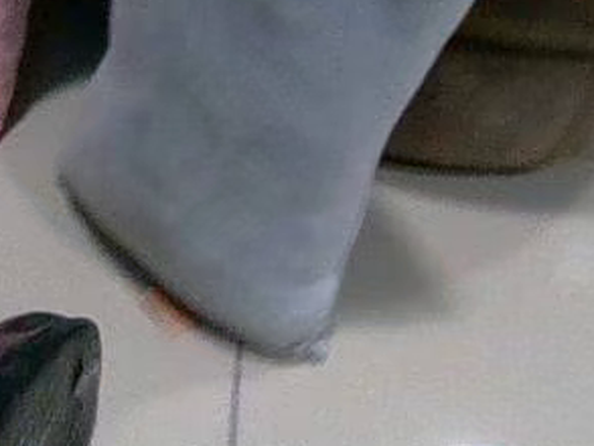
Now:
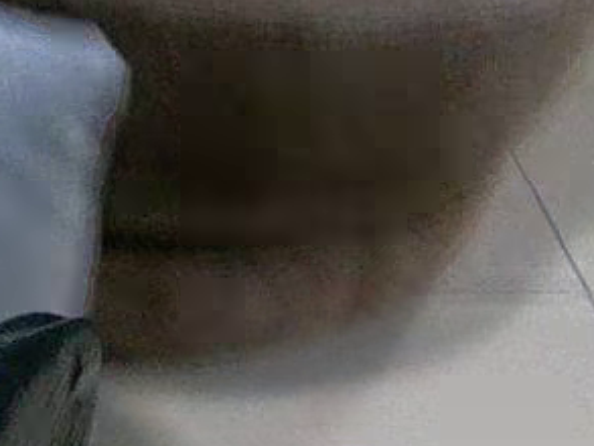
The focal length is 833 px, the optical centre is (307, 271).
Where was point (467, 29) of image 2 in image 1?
out of view
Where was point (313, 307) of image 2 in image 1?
[535, 127]
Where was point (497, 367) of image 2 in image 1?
out of view
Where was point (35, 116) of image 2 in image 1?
out of view
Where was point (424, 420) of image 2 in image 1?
out of view
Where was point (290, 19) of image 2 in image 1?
out of view
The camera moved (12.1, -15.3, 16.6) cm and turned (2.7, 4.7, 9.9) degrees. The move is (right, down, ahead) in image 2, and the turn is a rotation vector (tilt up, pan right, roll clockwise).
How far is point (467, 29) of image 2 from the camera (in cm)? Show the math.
Same point in image 1: out of view, so can't triangulate
Estimated depth ≈ 45.2 cm
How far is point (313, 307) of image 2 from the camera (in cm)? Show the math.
Same point in image 1: (535, 127)
Lens distortion: small
Corrected for the turn = (535, 127) rotated by (-2.7, -4.7, -9.9) degrees = (438, 139)
Shift in y = 139 − 307 = -168 px
Pixels from centre = 139 − 271 = -132 px
Depth = (focal length × move down − pixels from centre × move ahead) / shift = (833 × (-15.3) − (-132) × 16.6) / (-168) = (-12744.9 − (-2191.2)) / (-168) = -10553.7 / (-168) = 62.8 cm
